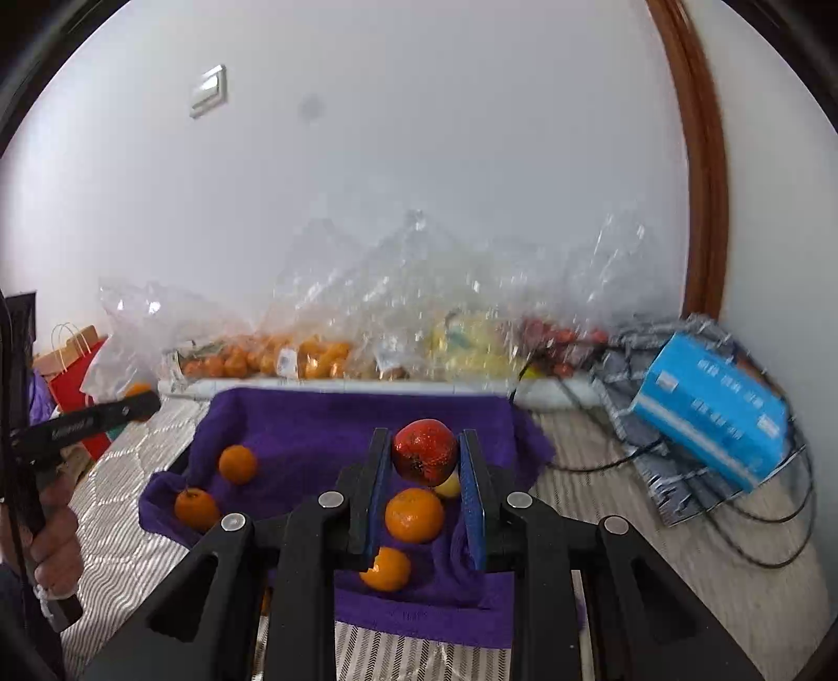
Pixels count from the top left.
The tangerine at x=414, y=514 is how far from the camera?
Measured from the camera, the tangerine at x=414, y=514 is 0.199 meters away.

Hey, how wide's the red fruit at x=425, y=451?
In reality, the red fruit at x=425, y=451 is 0.024 meters wide.

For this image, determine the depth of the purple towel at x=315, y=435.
Relative to the camera, the purple towel at x=315, y=435 sits at a depth of 0.324 meters.

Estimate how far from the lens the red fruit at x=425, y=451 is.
From where the picture was taken, the red fruit at x=425, y=451 is about 0.108 meters away.

